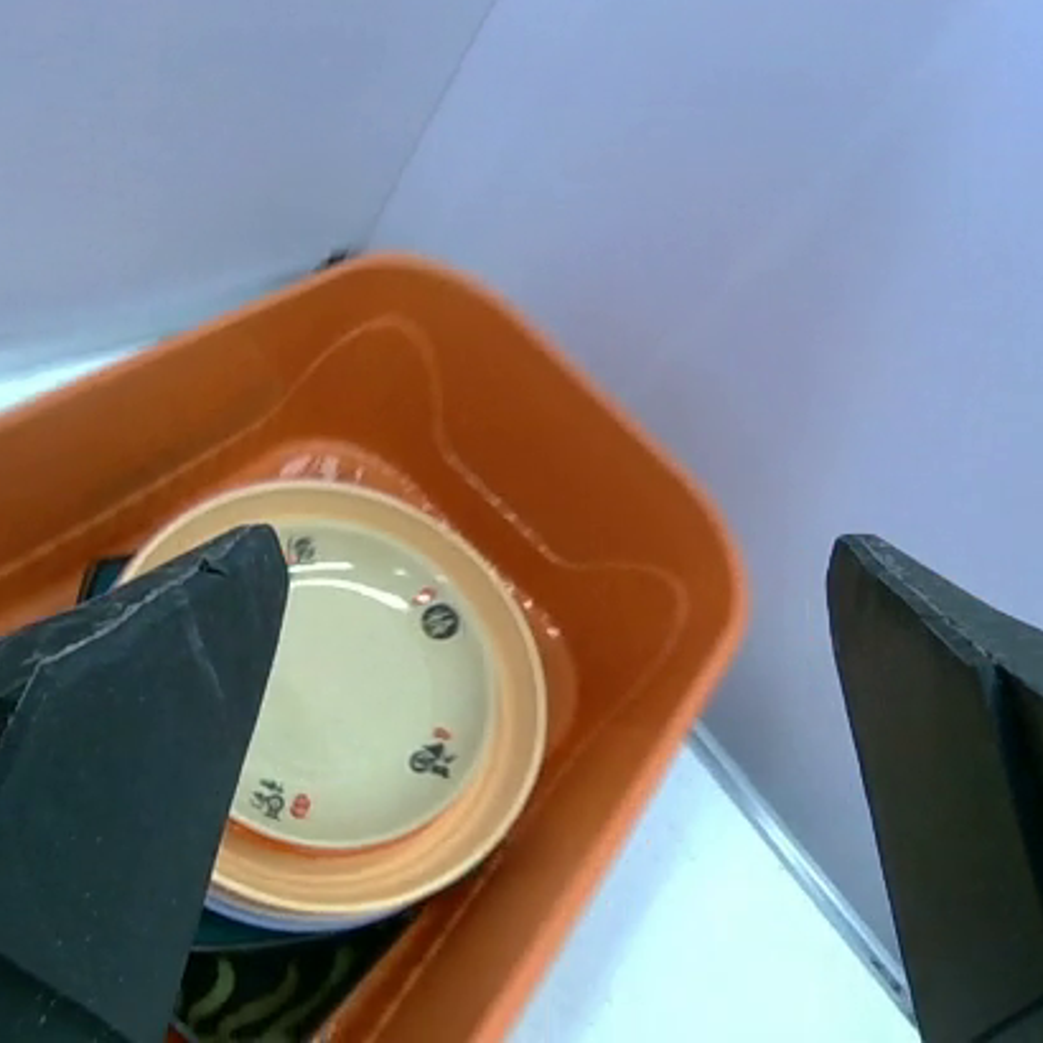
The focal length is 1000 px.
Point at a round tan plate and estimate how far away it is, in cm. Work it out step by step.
Position in the image: (382, 688)
Edge pixels: (271, 485), (417, 827)
Apparent size = √((417 − 271)² + (827 − 485)²) = 372 px
Real size ≈ 17.4 cm
Depth = focal length × real size ÷ apparent size = 1000 × 17.4 ÷ 372 = 46.8 cm
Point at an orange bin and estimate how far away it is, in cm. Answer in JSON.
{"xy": [387, 375], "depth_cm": 58.9}
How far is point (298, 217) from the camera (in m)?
0.707
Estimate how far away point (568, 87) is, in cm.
63.7
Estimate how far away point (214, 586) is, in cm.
12.6
